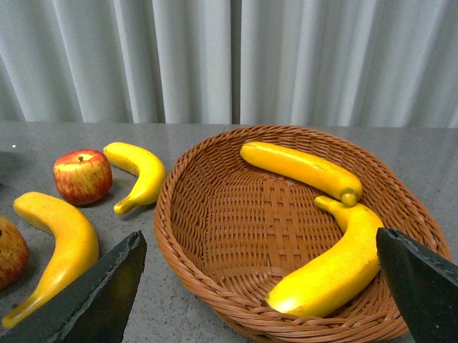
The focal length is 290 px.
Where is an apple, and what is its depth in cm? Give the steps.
Pixel: (83, 176)
Endpoints: (77, 150), (88, 203)
Apparent size = √((88 - 77)² + (203 - 150)²) = 54 px
Physical size ≈ 7.2 cm
Distance = focal length · physical size / apparent size = 290 · 7.2 / 54 = 38.7 cm
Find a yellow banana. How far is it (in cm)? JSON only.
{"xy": [51, 214], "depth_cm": 31.0}
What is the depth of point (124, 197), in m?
0.394
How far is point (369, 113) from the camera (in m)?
0.647
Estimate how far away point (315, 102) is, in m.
0.643
